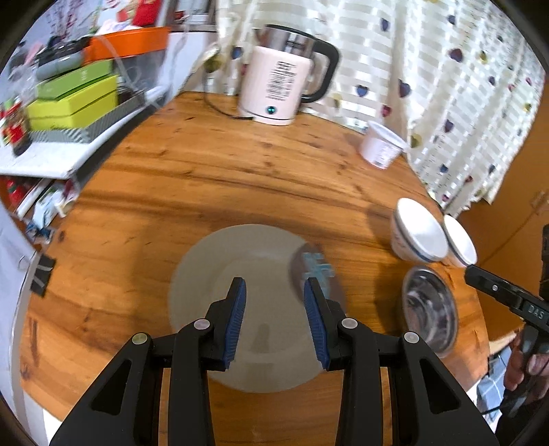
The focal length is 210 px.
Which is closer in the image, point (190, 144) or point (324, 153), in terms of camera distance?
point (190, 144)

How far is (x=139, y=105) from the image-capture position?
15.12 inches

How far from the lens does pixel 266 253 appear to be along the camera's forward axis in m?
0.199

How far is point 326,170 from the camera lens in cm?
37.9

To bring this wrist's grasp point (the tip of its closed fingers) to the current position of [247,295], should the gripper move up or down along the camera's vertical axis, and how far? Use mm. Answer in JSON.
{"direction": "down", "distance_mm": 23}

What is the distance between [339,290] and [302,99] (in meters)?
0.470

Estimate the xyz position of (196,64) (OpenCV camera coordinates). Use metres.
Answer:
(-0.206, -0.447, 0.412)

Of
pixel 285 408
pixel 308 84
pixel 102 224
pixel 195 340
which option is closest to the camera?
pixel 195 340

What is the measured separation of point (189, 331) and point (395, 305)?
10.16 inches

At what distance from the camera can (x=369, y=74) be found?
0.496m

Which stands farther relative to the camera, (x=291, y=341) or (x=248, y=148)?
(x=248, y=148)

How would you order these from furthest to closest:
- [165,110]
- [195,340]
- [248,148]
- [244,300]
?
[165,110] → [248,148] → [244,300] → [195,340]

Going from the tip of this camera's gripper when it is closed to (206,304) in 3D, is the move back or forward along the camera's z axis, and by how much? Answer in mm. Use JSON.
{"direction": "forward", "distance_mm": 31}

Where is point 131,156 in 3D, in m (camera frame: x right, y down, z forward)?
(-0.228, -0.117, 0.269)

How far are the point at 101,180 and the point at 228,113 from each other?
0.328 m

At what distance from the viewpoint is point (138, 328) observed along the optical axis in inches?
5.69

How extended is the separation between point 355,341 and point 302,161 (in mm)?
355

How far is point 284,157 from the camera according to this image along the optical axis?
14.43 inches

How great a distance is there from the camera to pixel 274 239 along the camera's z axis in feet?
0.672

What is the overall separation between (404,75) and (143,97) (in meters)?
0.761

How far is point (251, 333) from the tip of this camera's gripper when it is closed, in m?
0.062

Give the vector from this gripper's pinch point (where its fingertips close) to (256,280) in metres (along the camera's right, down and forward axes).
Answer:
(-0.015, 0.012, 0.057)

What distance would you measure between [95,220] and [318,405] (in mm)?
316

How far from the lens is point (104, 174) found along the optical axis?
233 mm

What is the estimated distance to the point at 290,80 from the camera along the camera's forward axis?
36.8 cm

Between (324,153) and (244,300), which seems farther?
(324,153)

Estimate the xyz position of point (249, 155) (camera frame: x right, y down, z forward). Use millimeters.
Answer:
(-39, -126, 340)
